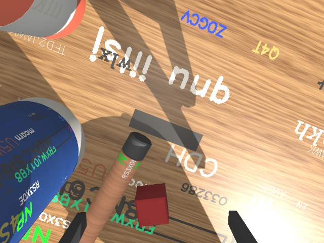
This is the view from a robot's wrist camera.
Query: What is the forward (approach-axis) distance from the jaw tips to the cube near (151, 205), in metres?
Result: About 0.008 m.
